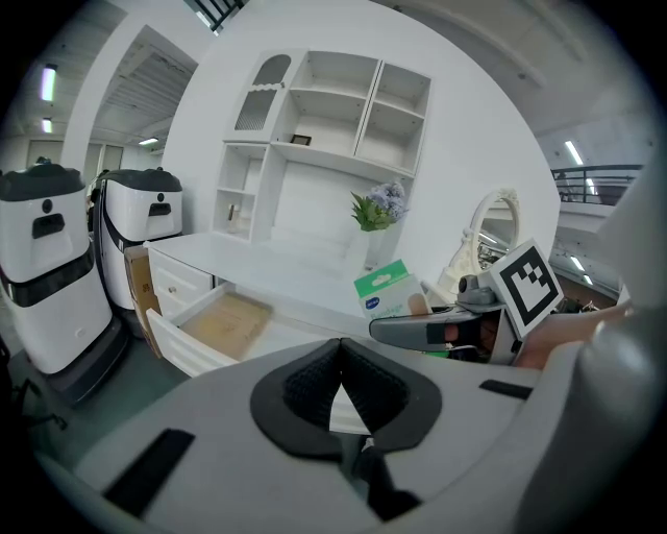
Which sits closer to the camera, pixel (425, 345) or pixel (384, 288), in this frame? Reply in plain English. In the comparison between pixel (425, 345) and pixel (384, 288), the closer to the camera is pixel (425, 345).
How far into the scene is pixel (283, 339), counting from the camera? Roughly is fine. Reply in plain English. The photo places pixel (283, 339) at a depth of 41 centimetres.
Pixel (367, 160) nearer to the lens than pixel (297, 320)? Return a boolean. False
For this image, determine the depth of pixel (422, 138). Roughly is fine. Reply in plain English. The z-distance from the camera to pixel (422, 138) is 56 centimetres.
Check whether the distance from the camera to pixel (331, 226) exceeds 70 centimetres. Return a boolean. True
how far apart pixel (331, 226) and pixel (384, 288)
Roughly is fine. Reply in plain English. The vector from pixel (331, 226) to pixel (384, 288) has a length of 81 centimetres.
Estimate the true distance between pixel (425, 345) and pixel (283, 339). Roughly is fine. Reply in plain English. The distance from pixel (425, 345) to pixel (283, 339) is 39 centimetres.
